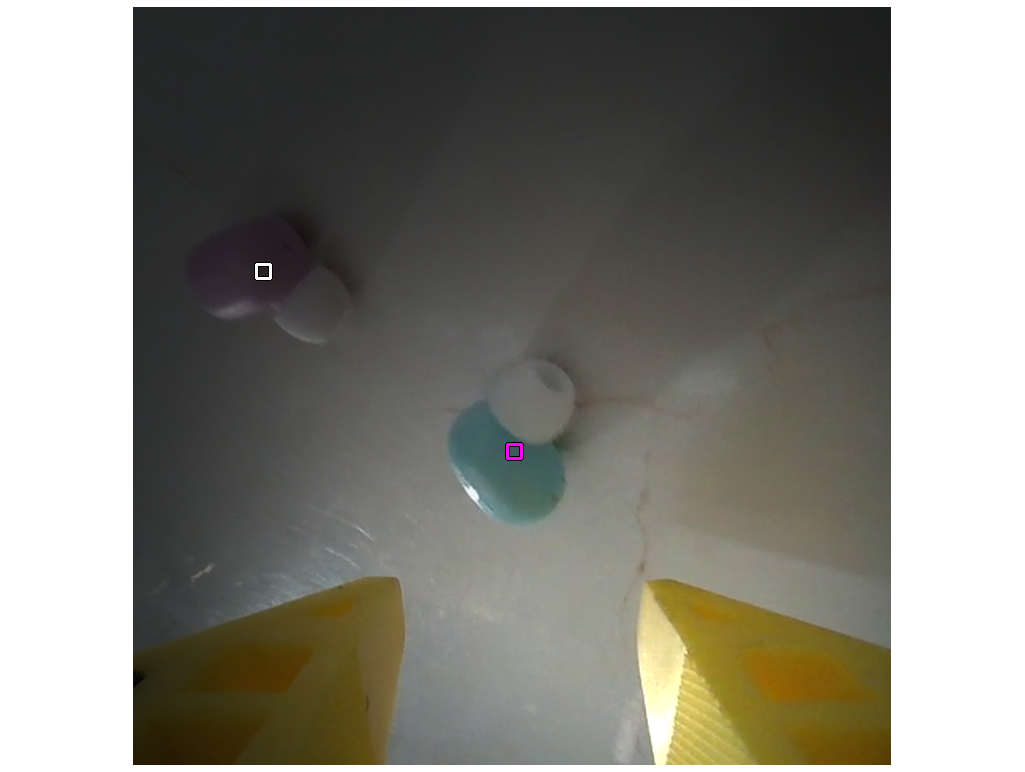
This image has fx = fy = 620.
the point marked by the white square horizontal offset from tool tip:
1.6 in left
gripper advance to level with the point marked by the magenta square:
0.4 in
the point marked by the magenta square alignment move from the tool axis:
0.0 in left; 0.8 in up
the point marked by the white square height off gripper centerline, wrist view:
1.8 in up
